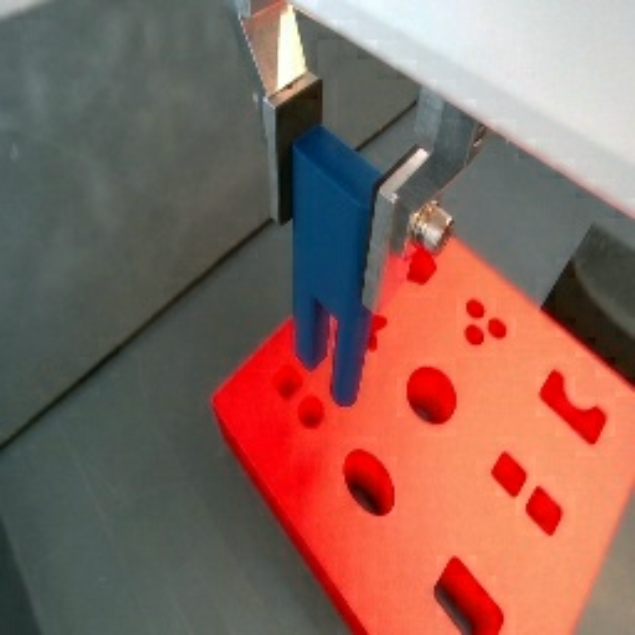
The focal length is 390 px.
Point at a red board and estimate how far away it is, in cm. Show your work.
Position in the image: (479, 475)
Endpoints: (308, 557), (601, 362)
Size in the image = √((601 − 308)² + (557 − 362)²) = 352 px
Actual size ≈ 24.4 cm
Distance from the camera = focal length × actual size ÷ size in the image = 390 × 24.4 ÷ 352 = 27.0 cm
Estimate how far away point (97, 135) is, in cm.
33.0
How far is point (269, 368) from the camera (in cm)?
29.1
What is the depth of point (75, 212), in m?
0.32
